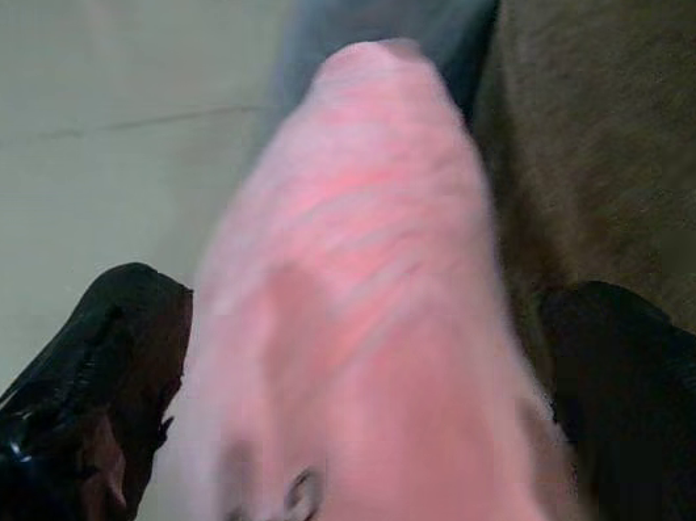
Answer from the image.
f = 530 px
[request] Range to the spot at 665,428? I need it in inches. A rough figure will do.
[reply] It's 3 inches away.
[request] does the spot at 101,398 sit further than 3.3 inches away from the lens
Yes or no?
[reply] no
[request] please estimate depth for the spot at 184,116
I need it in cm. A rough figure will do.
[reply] 79 centimetres from the camera.
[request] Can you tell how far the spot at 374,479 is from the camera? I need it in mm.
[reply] Approximately 110 millimetres.
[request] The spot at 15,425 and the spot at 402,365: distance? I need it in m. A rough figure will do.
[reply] Around 0.08 metres.
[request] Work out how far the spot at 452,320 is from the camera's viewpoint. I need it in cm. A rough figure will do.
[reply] 14 centimetres from the camera.
